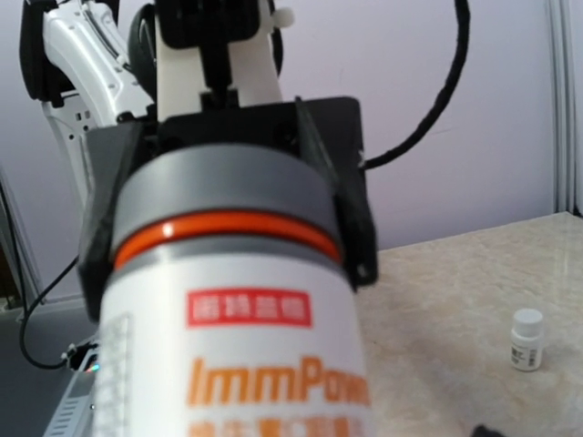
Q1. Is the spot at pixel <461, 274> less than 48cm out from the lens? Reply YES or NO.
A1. NO

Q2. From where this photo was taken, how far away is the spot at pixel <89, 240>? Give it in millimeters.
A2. 97mm

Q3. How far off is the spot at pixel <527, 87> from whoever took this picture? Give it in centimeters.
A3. 77.5cm

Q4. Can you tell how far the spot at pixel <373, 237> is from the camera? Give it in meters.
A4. 0.100m

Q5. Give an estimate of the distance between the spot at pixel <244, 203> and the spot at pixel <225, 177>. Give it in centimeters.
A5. 0.6cm

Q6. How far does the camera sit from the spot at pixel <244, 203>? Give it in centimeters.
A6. 8.1cm

